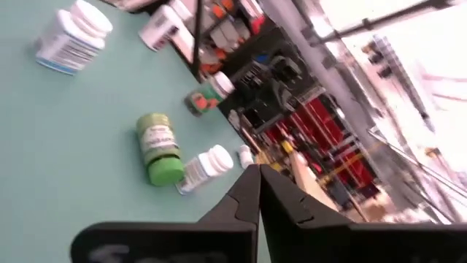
### Quick one, camera's view: which side of the white round cap @ (101,21) is closer to the gripper, right or left?
[A] right
[B] left
A

### Reading the picture upward from its lower edge, which comes last, the white bottle @ (213,163) or the white round cap @ (101,21)?
[A] the white round cap
[B] the white bottle
A

### If the photo is cropped starting at the upper edge, would the white round cap @ (101,21) be removed before the white bottle @ (213,163)?
[A] yes
[B] no
A

### To close the gap between the white round cap @ (101,21) and the white bottle @ (213,163) by moving only the white bottle @ (213,163), which way should the arm slide it in the image, left or right?
[A] left
[B] right
A

